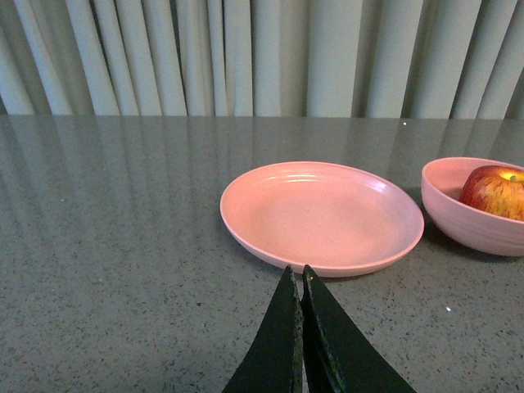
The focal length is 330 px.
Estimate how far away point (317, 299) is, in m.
0.081
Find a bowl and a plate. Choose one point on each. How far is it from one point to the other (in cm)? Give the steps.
Bowl: pixel (475, 214), depth: about 26.2 cm
Plate: pixel (322, 216), depth: about 34.2 cm
Offset in the image plane: about 10.9 cm
Depth offset = 34.2 - 26.2 = 8.0 cm
Straight-line distance = sqrt(offset in the image plane^2 + depth offset^2) = sqrt(10.9^2 + 8.0^2) = 13.5 cm
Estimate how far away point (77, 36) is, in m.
0.609
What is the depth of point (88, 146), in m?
0.539
